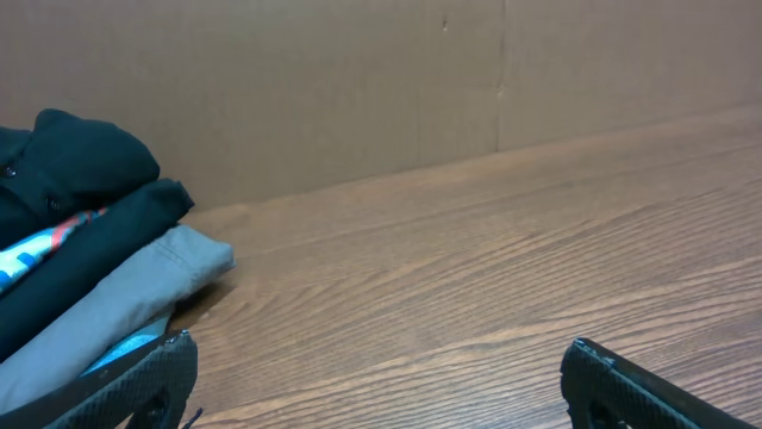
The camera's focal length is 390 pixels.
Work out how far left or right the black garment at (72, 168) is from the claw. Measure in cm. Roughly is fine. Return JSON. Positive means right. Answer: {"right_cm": -28}
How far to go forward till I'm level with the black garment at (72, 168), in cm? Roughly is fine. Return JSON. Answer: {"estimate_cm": 25}
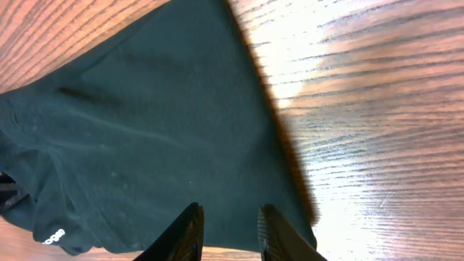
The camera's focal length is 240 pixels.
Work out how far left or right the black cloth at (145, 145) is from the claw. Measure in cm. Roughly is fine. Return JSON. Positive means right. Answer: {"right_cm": -8}
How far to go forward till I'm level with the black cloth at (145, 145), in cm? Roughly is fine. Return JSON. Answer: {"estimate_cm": 11}
